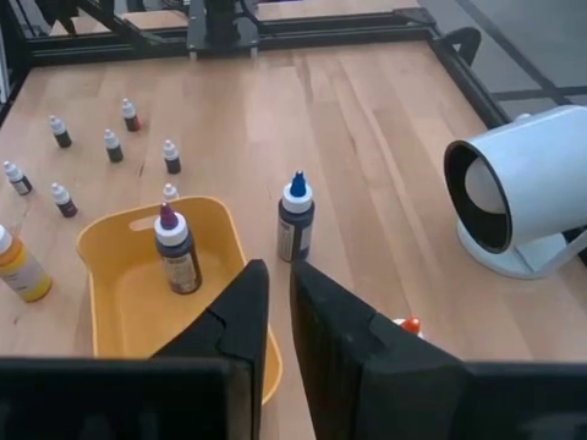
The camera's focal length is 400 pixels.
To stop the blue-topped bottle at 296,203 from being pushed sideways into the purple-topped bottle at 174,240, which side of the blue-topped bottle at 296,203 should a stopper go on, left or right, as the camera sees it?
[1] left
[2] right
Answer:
1
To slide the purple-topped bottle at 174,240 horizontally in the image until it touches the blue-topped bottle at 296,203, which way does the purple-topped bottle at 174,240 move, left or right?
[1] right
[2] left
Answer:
1
